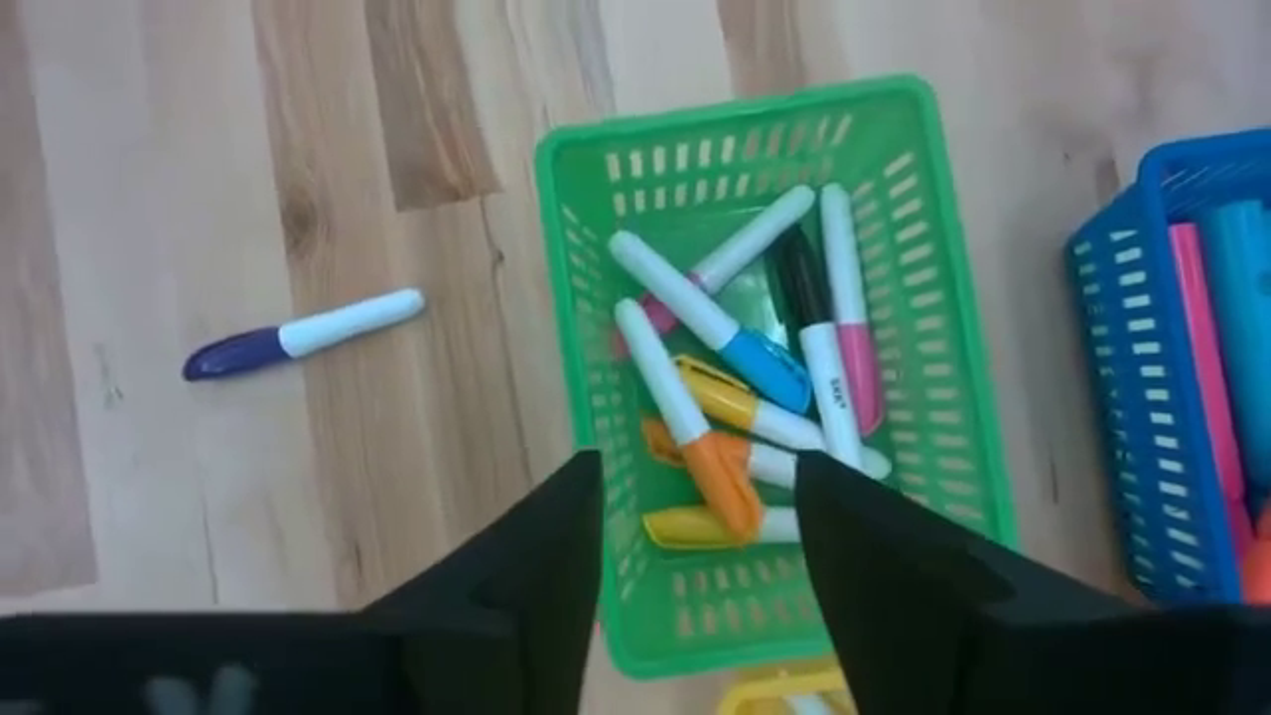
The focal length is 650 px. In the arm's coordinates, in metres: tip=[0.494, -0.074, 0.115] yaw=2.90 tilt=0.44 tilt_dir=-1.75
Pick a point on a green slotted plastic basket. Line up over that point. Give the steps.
Green slotted plastic basket: pixel (668, 175)
Going straight down, the gripper lands at: (679, 441)
Error right in the picture ≈ -0.004 m
Error up in the picture ≈ 0.086 m
Picture right, in the arm's axes = (cos(yaw), sin(yaw)) = (cos(2.90), sin(2.90)) = (-0.971, 0.239)
Picture up, in the arm's axes = (-sin(yaw), cos(yaw)) = (-0.239, -0.971)
Move = error right × picture right + error up × picture up = -0.004 × (-0.971, 0.239) + 0.086 × (-0.239, -0.971) = (-0.017, -0.084) m
Goal = tip + move = (0.494, -0.074) + (-0.017, -0.084) = (0.477, -0.158) m
Length of the move = √((-0.017)² + (-0.084)²) = 0.086 m
Lined up before the move (within 0.02 m)? 0.086 ≥ 0.02, so no
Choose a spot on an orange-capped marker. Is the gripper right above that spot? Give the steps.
Orange-capped marker: pixel (729, 495)
Going straight down, the gripper lands at: (679, 441)
Error right in the picture ≈ 0.017 m
Error up in the picture ≈ -0.018 m
Picture right, in the arm's axes = (cos(yaw), sin(yaw)) = (cos(2.90), sin(2.90)) = (-0.971, 0.239)
Picture up, in the arm's axes = (-sin(yaw), cos(yaw)) = (-0.239, -0.971)
Move = error right × picture right + error up × picture up = 0.017 × (-0.971, 0.239) + (-0.018) × (-0.239, -0.971) = (-0.012, 0.022) m
Goal = tip + move = (0.494, -0.074) + (-0.012, 0.022) = (0.482, -0.052) m
Length of the move = √((-0.012)² + 0.022²) = 0.025 m
Lined up (within 0.02 m)? 0.025 ≥ 0.02, so no
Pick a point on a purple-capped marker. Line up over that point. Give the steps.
Purple-capped marker: pixel (259, 348)
Going straight down, the gripper lands at: (679, 441)
Error right in the picture ≈ -0.151 m
Error up in the picture ≈ 0.032 m
Picture right, in the arm's axes = (cos(yaw), sin(yaw)) = (cos(2.90), sin(2.90)) = (-0.971, 0.239)
Picture up, in the arm's axes = (-sin(yaw), cos(yaw)) = (-0.239, -0.971)
Move = error right × picture right + error up × picture up = -0.151 × (-0.971, 0.239) + 0.032 × (-0.239, -0.971) = (0.139, -0.067) m
Goal = tip + move = (0.494, -0.074) + (0.139, -0.067) = (0.633, -0.141) m
Length of the move = √(0.139² + (-0.067)²) = 0.154 m
Lined up before the move (within 0.02 m)? 0.154 ≥ 0.02, so no
